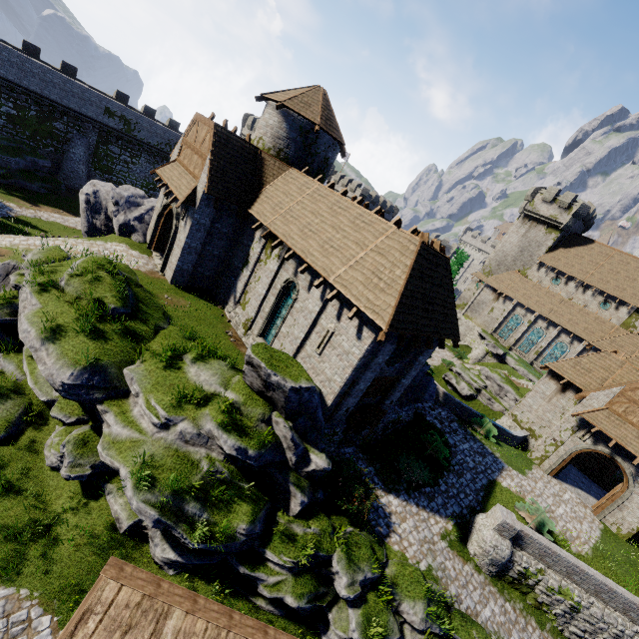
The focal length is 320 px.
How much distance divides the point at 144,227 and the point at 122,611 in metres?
22.7

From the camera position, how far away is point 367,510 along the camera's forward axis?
46.5ft

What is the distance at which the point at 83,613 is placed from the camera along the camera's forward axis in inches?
202

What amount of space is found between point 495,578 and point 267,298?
60.1 feet

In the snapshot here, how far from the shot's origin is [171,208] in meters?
20.3

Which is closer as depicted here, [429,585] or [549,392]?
[429,585]

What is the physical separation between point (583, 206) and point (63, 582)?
187 ft

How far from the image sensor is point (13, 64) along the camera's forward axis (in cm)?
2895

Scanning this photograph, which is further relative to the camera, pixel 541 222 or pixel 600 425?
pixel 541 222

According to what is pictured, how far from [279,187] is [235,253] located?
4819 millimetres

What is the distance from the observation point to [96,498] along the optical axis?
10945 millimetres

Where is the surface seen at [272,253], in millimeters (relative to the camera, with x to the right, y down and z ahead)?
(-2584, -3617, 17406)

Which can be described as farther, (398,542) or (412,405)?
(412,405)

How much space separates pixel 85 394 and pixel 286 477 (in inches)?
295

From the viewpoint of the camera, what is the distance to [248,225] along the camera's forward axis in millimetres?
19328

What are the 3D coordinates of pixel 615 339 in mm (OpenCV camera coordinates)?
(31880, 2204, 34406)

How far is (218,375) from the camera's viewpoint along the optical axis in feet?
39.7

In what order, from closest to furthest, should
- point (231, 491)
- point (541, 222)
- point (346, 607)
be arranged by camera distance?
point (231, 491) → point (346, 607) → point (541, 222)

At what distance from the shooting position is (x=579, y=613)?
15.5 meters

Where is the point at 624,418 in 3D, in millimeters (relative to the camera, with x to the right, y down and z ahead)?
(19288, 6282, 20203)

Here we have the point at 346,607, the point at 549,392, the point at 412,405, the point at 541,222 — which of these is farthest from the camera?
the point at 541,222

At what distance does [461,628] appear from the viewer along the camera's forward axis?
12.6m

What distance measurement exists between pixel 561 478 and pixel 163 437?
88.3 ft
